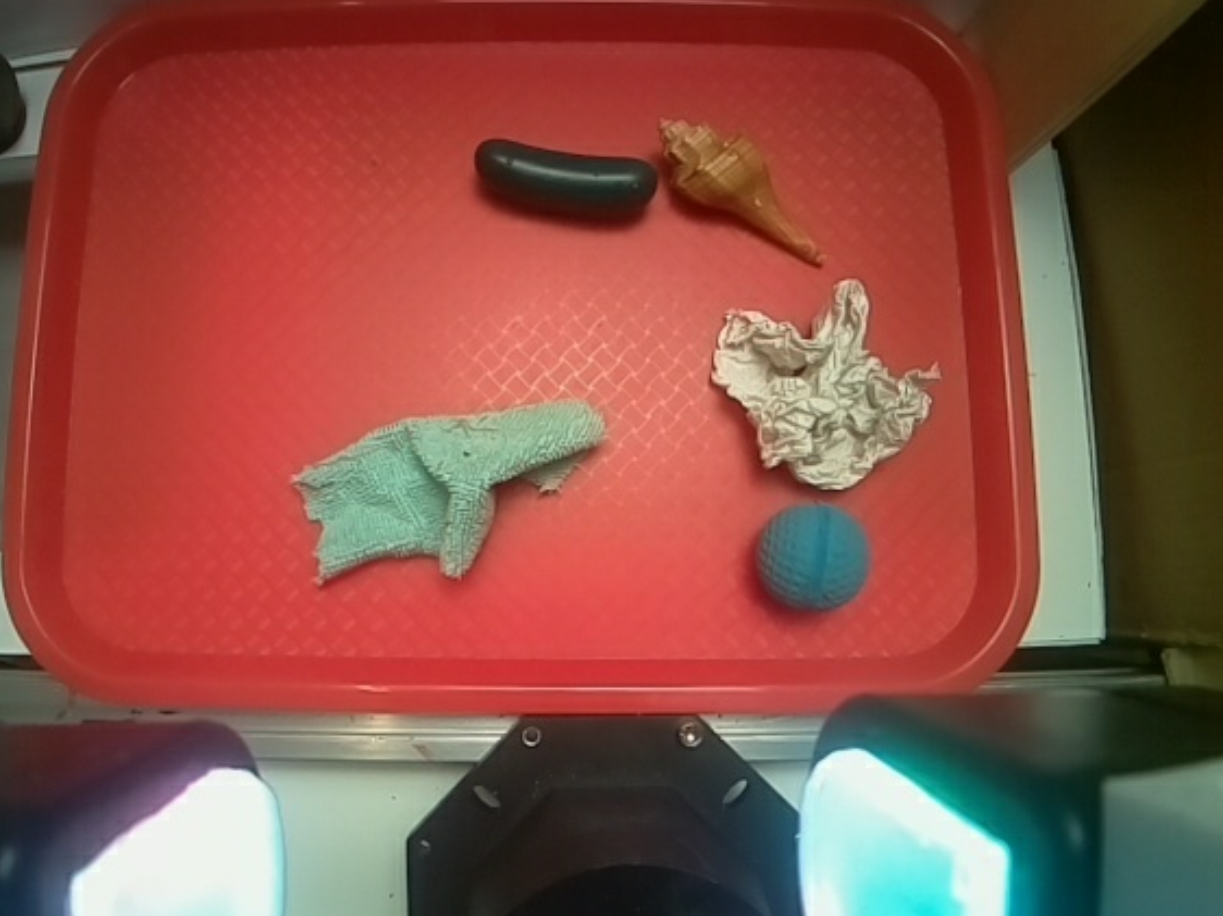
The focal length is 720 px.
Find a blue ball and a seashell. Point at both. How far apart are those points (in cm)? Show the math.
Blue ball: pixel (812, 558), depth ≈ 25.8 cm
Seashell: pixel (732, 181), depth ≈ 26.8 cm
Difference across the image ≈ 14.4 cm
Depth difference = 26.8 - 25.8 = 1.0 cm
Distance = √(difference across the image² + depth difference²) = √(14.4² + 1.0²) = 14.4 cm
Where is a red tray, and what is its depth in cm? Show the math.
Position in the image: (186, 664)
Opposite edges: (18, 350), (1019, 350)
Span in pixels = 1019 - 18 = 1001 px
True span ≈ 40.1 cm
Depth = focal length × true span / span in pixels = 720 × 40.1 / 1001 = 28.8 cm
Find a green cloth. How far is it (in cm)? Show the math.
Position in the image: (447, 488)
Opposite edges: (445, 419), (463, 573)
Span in pixels = √((463 - 445)² + (573 - 419)²) = 155 px
True span ≈ 5.8 cm
Depth = focal length × true span / span in pixels = 720 × 5.8 / 155 = 26.9 cm
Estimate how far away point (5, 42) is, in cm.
30.4
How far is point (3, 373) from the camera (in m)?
0.299
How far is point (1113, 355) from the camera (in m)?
0.275
